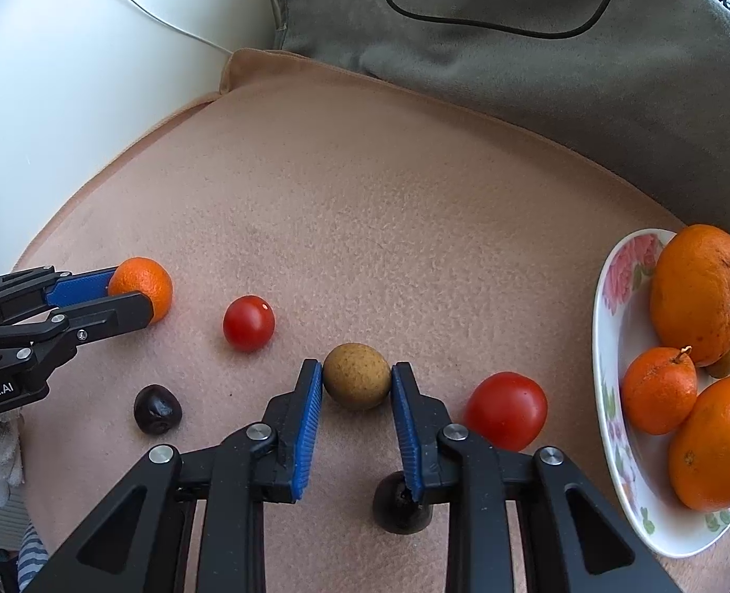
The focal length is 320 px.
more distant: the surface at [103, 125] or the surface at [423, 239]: the surface at [103, 125]
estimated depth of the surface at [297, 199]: 8 inches
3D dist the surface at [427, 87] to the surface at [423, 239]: 6 inches
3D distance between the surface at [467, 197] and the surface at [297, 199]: 4 inches
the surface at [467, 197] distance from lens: 7 inches
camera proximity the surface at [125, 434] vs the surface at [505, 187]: the surface at [125, 434]
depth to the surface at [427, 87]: 9 inches
